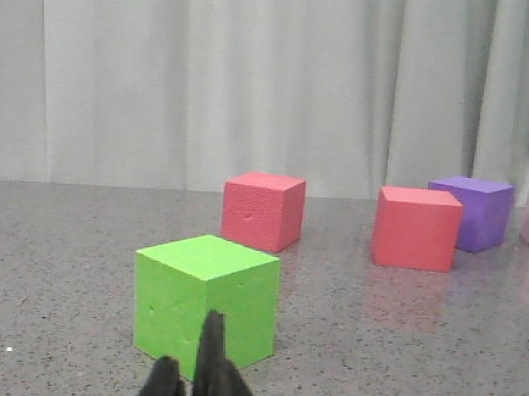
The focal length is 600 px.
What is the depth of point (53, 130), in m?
0.772
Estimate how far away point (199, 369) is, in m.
0.120
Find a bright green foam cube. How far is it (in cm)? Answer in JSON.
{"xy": [190, 277], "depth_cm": 31.2}
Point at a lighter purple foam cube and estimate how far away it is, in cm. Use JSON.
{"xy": [488, 200], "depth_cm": 56.4}
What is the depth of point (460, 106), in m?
0.746
